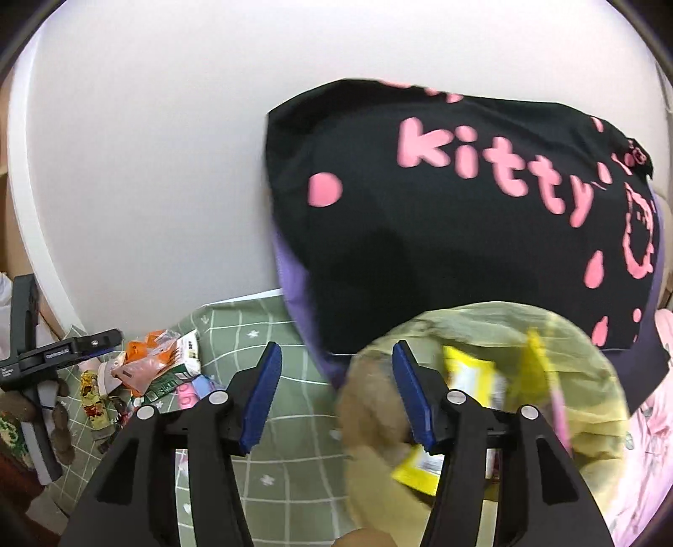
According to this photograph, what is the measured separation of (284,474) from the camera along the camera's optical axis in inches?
8.60

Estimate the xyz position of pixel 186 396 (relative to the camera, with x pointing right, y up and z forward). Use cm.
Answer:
(-20.6, -15.6, 29.1)

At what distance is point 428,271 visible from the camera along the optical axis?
23.3cm

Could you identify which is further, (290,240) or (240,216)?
(240,216)

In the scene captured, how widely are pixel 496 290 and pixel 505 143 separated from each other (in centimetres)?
16.9

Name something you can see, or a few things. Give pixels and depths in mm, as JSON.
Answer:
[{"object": "black bag", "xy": [442, 219], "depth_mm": 227}]

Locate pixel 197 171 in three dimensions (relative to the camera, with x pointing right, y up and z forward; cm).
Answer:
(-19.0, 15.3, 29.5)

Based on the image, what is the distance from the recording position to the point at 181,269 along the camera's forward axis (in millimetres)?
364

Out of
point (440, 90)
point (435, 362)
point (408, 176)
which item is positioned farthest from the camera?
point (440, 90)

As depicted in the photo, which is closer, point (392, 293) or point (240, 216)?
point (392, 293)

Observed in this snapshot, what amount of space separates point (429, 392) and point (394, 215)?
0.18m

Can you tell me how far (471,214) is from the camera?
0.734 feet

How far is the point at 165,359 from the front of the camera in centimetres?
27.7

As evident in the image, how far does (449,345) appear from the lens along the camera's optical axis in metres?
0.20

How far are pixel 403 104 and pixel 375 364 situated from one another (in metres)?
0.28

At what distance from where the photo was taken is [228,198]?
322mm

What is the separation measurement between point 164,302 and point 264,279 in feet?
0.65

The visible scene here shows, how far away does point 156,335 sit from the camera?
355mm
